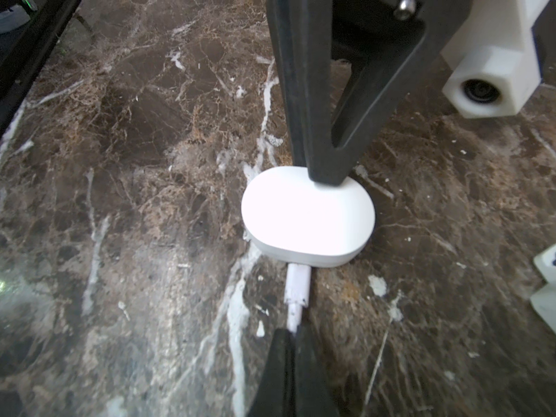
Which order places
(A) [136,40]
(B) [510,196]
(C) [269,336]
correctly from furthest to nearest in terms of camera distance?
(A) [136,40]
(B) [510,196]
(C) [269,336]

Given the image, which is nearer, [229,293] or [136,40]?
[229,293]

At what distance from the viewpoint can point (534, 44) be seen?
0.340 ft

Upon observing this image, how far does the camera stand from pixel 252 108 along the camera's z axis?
16.9 centimetres

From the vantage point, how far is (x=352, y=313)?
104 millimetres

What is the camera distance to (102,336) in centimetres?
10.7

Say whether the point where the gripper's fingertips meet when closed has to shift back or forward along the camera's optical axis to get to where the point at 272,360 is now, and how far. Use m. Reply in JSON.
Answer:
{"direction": "back", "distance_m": 0.021}

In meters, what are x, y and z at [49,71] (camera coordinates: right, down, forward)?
(-0.186, -0.105, 0.202)

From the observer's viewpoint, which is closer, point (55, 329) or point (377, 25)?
point (377, 25)

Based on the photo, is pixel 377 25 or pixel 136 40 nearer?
pixel 377 25

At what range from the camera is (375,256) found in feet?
0.379

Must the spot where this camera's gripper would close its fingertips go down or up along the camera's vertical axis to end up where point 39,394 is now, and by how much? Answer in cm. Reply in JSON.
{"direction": "down", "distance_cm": 1.8}

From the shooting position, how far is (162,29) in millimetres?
227

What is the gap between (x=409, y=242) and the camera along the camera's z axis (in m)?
0.118

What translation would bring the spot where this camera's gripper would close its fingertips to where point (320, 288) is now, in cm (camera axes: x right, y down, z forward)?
(1.4, -1.5, 1.5)

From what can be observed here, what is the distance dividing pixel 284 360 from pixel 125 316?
0.079 meters

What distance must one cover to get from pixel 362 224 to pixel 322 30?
0.067 m

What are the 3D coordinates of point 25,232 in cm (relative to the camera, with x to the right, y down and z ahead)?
(-13.4, 1.2, 13.3)

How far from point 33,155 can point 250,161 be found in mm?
140

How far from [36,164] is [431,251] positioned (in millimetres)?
237

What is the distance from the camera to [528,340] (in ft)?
0.311

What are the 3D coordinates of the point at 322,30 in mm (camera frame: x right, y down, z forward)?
(15, -54, 75)

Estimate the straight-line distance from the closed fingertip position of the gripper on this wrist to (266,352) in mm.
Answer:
14

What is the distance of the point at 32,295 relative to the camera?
0.384ft

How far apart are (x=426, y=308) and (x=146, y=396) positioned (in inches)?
4.85

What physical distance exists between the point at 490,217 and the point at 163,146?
19.9 centimetres

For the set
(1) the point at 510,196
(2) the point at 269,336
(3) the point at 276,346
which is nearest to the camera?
(3) the point at 276,346
